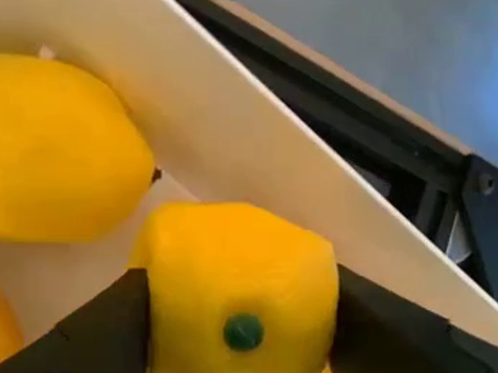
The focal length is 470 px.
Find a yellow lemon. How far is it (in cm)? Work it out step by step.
Location: (243, 319)
Edges: (150, 313), (334, 313)
Size in pixels = 334 - 150 = 184 px
Physical size ≈ 3.5 cm
Depth = focal length × physical size / size in pixels = 470 × 3.5 / 184 = 8.9 cm
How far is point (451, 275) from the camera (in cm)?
11.6
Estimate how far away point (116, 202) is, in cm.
13.0
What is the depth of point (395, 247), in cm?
11.9
